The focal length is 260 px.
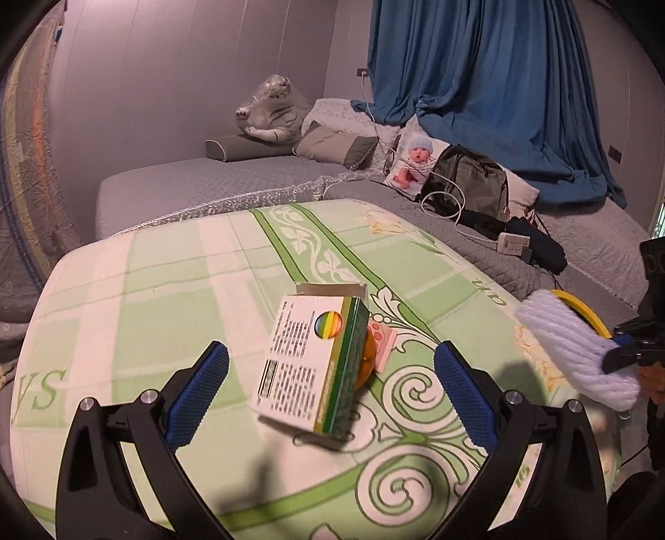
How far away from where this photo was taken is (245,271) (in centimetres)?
30.6

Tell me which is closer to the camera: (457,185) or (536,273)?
(536,273)

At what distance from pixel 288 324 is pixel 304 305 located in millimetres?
18

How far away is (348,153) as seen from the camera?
147.1cm

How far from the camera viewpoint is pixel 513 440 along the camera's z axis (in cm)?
4.5

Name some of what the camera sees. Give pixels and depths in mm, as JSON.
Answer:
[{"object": "backpack", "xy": [470, 183], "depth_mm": 1020}, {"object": "orange bottle", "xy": [366, 362], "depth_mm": 183}, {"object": "doll", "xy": [416, 162], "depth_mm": 1226}, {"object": "power strip", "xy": [513, 243], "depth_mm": 781}, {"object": "wrapped plush tiger", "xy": [270, 110], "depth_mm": 1490}, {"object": "green patterned bedspread", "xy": [166, 291], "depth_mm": 252}]

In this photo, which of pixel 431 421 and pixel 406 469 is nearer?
pixel 406 469

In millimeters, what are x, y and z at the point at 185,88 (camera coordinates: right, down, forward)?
(-945, -1164, 1120)

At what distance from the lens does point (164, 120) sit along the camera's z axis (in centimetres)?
114.4

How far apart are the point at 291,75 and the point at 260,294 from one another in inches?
85.54

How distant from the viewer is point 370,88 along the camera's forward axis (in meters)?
1.666

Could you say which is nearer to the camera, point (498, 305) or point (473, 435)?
point (473, 435)

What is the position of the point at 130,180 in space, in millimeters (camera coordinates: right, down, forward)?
(-1059, -467, 962)

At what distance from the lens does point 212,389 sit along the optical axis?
88mm

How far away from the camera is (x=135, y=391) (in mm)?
149

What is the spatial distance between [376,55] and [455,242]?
1.634 metres

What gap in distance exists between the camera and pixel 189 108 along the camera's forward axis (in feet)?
4.032

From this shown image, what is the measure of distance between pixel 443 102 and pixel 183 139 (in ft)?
5.551
